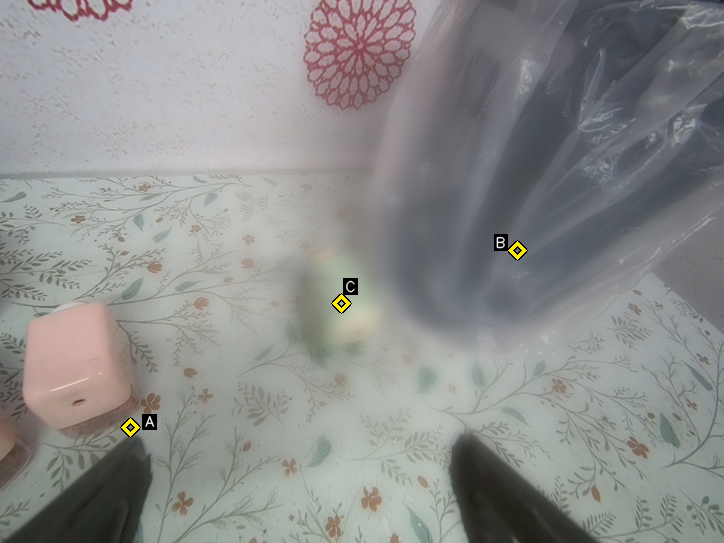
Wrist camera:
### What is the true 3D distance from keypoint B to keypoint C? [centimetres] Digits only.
14.2

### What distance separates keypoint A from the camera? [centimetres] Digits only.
23.7

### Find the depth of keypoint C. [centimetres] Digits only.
26.8

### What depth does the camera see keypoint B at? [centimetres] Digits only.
27.3

